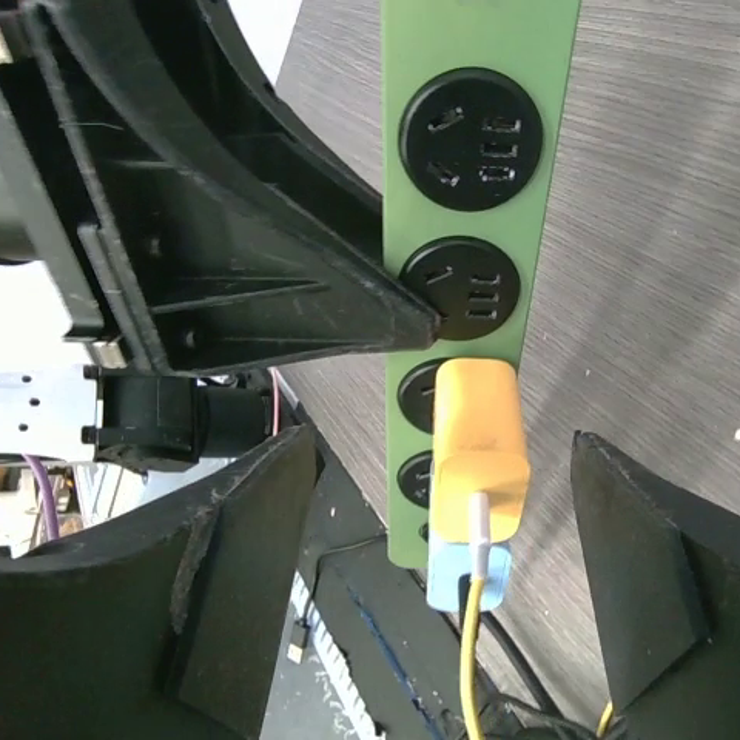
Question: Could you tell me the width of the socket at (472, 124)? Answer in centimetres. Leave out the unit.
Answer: 3.7

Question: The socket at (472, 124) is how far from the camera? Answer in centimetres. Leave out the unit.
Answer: 15.1

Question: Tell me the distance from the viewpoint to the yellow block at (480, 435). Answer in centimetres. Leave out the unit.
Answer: 16.9

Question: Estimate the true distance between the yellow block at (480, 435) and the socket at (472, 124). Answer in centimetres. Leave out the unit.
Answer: 8.2

